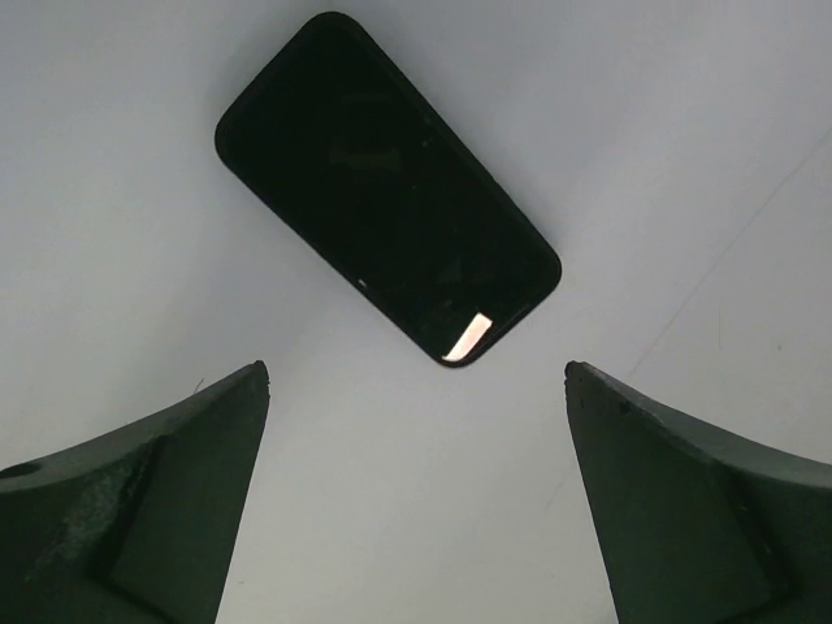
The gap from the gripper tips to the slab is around 9.7 cm.
